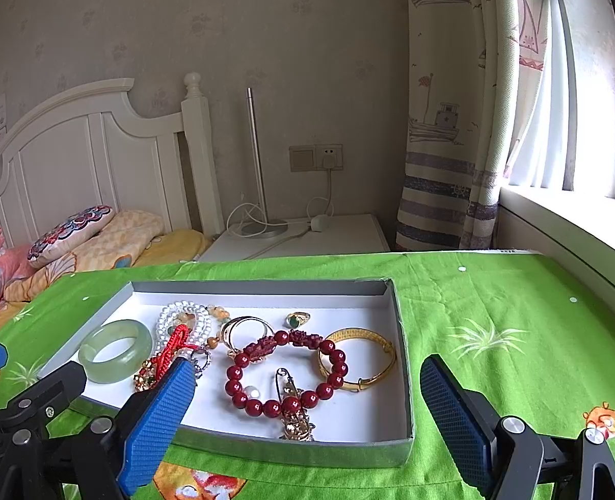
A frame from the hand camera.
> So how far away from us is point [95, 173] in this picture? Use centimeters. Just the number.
103
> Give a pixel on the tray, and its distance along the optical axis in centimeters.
[301, 451], 14 cm
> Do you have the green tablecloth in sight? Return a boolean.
True
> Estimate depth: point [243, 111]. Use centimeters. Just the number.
97
